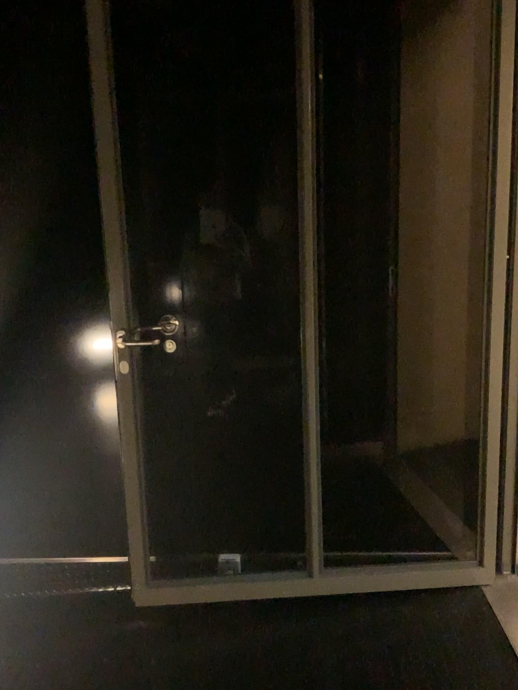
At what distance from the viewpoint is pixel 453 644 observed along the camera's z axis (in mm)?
2190

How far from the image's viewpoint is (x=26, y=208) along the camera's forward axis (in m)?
2.41

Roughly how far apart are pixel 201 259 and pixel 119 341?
433 millimetres

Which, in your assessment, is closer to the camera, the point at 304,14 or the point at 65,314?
the point at 304,14

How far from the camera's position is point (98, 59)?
2.12m

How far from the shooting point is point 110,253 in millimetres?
2215

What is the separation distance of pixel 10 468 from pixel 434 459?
5.61 ft

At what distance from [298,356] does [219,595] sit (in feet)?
3.21

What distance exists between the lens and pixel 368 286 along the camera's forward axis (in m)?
2.41

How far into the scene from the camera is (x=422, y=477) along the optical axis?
8.45 feet

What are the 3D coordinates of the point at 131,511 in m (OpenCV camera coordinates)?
(-0.47, 0.62, 2.41)

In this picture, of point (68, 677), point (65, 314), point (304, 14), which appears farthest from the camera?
point (65, 314)

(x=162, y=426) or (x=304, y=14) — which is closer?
(x=304, y=14)

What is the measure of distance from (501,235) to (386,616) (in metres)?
1.42

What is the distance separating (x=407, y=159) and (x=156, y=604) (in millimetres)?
1918

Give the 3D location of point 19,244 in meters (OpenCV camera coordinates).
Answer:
(-0.91, -0.38, 2.44)

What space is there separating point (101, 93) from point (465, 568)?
2220 mm

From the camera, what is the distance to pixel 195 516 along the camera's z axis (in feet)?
8.77

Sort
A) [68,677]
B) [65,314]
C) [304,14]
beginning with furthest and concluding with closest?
[65,314], [68,677], [304,14]

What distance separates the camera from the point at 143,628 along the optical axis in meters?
2.42

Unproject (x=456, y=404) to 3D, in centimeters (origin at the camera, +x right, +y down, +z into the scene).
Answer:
(75, 23, 248)

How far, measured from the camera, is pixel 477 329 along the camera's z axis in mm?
2346
